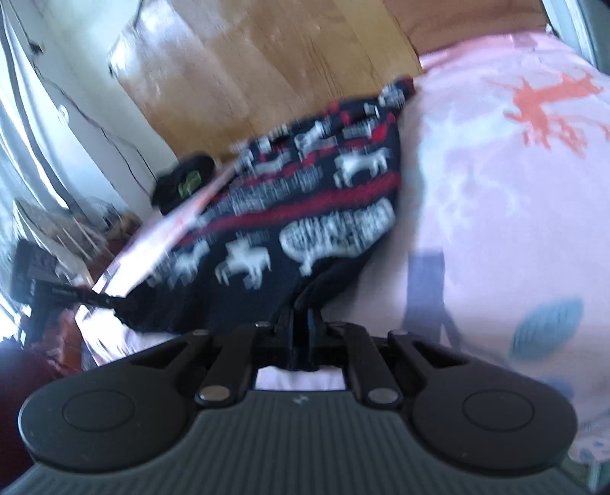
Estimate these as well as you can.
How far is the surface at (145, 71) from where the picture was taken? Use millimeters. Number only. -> 571
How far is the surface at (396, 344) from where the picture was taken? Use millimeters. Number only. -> 79
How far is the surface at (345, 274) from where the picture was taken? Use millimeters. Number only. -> 165
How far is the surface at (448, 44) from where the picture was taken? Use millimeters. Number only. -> 360
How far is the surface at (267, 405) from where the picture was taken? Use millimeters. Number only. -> 53
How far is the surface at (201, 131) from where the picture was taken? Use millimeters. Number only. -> 690
